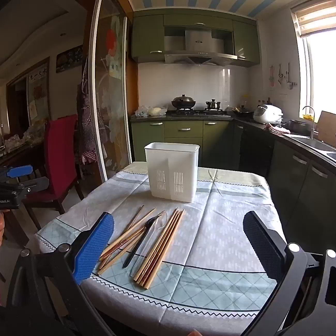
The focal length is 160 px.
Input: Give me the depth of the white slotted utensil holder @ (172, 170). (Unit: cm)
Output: 42.4
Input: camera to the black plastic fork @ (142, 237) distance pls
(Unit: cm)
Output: 33.3
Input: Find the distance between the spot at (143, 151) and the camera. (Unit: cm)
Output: 200.6
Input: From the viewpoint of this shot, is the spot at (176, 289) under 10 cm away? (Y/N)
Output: N.
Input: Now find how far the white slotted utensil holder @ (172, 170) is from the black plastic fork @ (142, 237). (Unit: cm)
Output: 19.0
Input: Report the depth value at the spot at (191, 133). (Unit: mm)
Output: 1889
